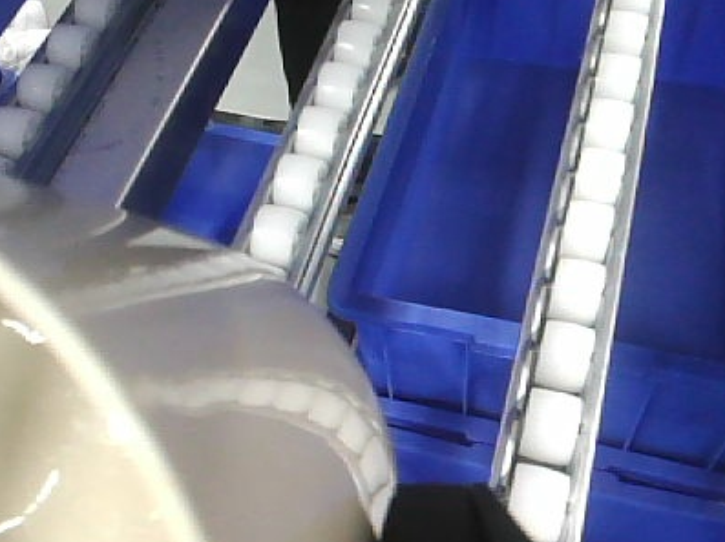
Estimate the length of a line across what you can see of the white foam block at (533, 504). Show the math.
Physical span ≈ 2.2 cm
Opposite edges: (509, 499), (565, 511)
Span in the image = sqrt((565 - 509)^2 + (511 - 499)^2) = 57 px
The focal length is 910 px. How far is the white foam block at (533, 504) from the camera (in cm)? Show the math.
Depth = focal length * physical span / span in the image = 910 * 2.2 / 57 = 35.1 cm
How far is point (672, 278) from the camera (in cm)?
81.2
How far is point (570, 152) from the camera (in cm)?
45.7
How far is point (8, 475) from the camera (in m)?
0.148
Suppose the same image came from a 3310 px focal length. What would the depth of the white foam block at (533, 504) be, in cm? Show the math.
Depth = focal length * physical span / span in the image = 3310 * 2.2 / 57 = 127.8 cm
